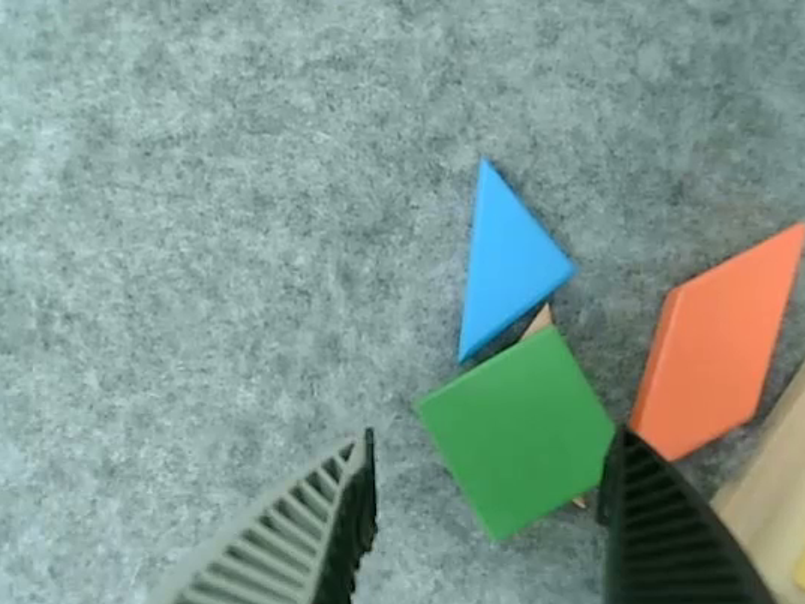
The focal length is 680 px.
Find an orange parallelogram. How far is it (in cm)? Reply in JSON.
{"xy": [715, 343], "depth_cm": 14.3}
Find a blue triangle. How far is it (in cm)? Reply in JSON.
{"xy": [504, 261], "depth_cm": 14.0}
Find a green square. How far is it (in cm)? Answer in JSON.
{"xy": [519, 426], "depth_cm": 13.4}
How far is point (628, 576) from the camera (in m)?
0.09
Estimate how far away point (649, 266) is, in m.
0.15
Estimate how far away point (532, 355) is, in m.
0.13
